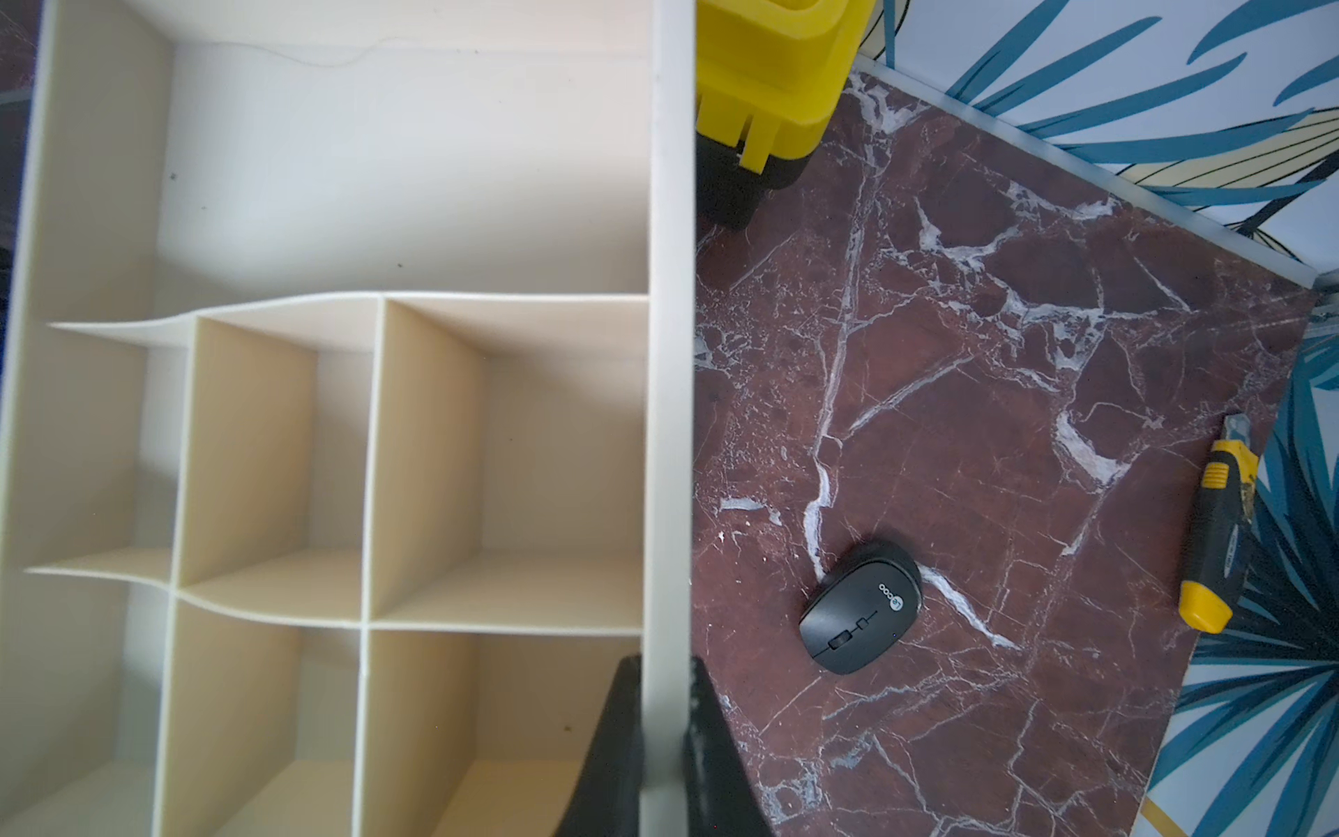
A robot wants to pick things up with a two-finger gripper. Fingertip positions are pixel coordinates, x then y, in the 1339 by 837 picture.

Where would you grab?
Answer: [[817, 554], [900, 648]]

